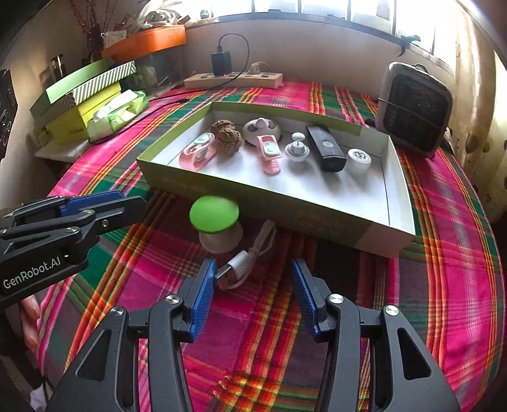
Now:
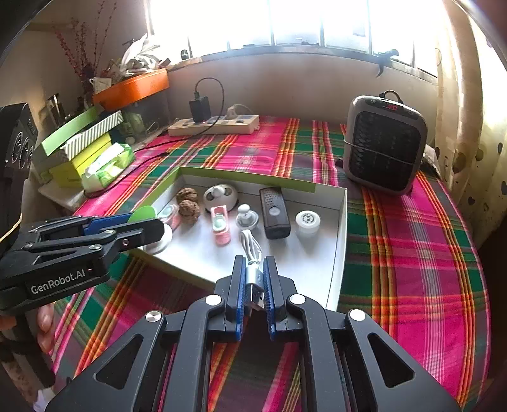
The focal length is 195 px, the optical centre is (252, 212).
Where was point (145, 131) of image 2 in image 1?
[157, 85]
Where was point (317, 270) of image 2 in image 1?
[374, 203]
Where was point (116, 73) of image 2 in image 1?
[133, 25]
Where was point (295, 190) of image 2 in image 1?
[340, 131]
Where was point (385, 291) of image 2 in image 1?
[430, 233]
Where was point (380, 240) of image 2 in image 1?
[418, 189]
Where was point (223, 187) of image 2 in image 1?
[266, 120]
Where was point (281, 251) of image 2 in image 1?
[336, 183]
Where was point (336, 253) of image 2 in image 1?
[387, 191]
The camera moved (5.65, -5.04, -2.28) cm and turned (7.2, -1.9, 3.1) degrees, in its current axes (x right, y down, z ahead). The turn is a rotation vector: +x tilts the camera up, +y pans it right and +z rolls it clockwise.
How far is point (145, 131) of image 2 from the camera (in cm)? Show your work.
Match in image 1: (157, 85)
Lens distortion: too large to triangulate
Estimated depth ≈ 53.0 cm
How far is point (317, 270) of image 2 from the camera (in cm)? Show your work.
Match in image 1: (374, 203)
Lens distortion: too large to triangulate
Estimated depth ≈ 17.6 cm
